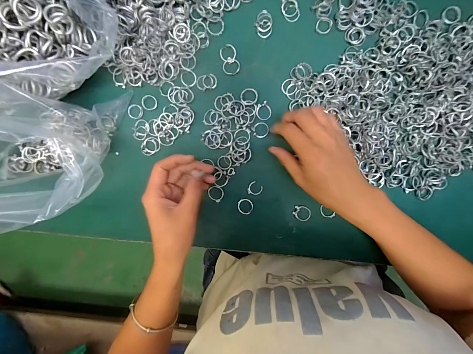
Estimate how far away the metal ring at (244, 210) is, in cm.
34.0
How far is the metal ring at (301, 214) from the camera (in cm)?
34.2
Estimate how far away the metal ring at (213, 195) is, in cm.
33.8
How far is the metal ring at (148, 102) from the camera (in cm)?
32.6
